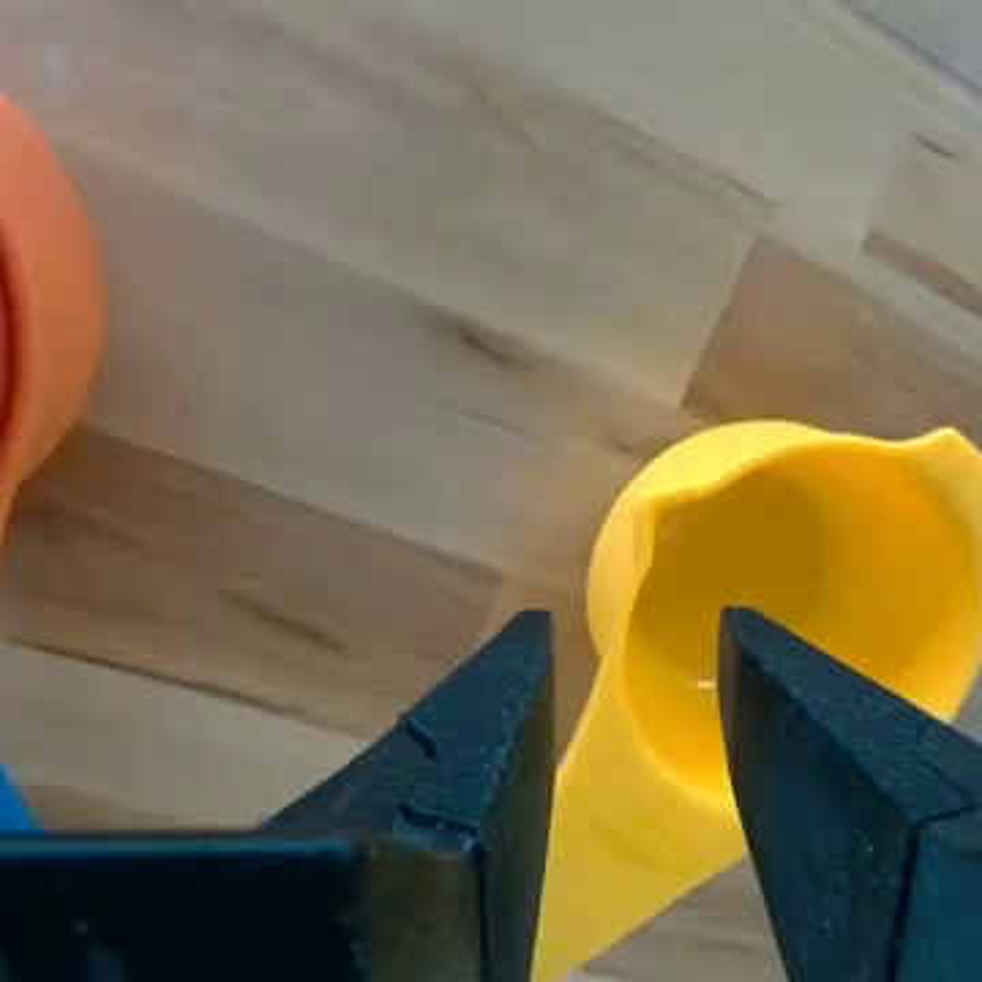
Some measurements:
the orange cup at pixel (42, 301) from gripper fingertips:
9 cm
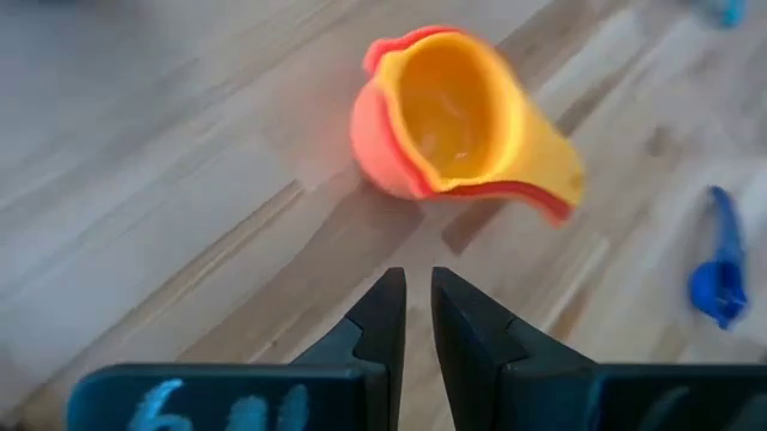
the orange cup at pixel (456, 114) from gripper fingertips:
14 cm
